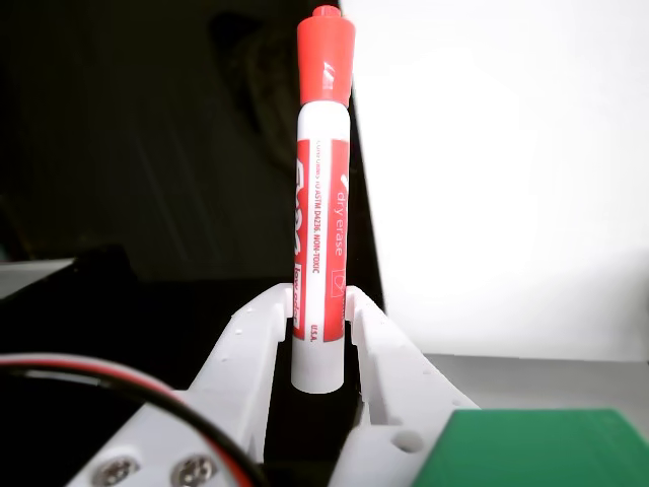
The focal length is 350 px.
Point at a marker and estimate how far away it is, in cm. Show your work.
Location: (326, 242)
Edges: (296, 199), (347, 200)
Apparent size = sqrt((347 - 296)**2 + (200 - 199)**2) = 51 px
True size ~ 2.1 cm
Distance from the camera = focal length * true size / apparent size = 350 * 2.1 / 51 = 14.4 cm
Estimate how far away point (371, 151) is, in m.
0.253
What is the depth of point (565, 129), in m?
0.218
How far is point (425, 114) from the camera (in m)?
0.234
